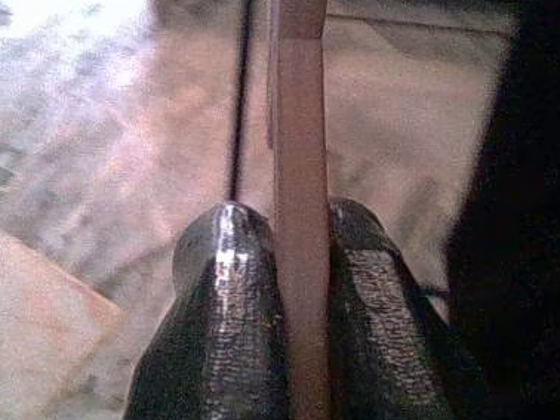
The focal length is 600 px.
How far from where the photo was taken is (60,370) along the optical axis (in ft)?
2.593

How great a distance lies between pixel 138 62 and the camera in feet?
3.753

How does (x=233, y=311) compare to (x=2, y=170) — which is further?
(x=2, y=170)

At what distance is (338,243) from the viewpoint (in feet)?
0.249

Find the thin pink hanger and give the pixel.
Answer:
(298, 59)

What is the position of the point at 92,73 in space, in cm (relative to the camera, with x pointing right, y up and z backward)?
(-35.8, 26.2, -111.9)

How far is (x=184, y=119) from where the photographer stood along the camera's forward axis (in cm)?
106.4

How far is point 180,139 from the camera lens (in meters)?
1.035

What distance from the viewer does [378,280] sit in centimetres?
7.1

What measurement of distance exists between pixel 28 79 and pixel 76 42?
5.13 inches

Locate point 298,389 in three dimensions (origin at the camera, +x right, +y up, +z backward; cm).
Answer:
(0.2, -2.0, -6.9)

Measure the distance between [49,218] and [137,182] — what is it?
14.8cm

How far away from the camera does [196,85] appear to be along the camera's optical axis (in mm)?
1118

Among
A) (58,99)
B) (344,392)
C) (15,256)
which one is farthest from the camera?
(58,99)

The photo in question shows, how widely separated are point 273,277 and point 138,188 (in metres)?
0.925

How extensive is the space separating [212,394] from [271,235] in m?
0.025

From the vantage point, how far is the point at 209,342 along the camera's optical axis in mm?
62

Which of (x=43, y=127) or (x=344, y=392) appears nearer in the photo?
(x=344, y=392)
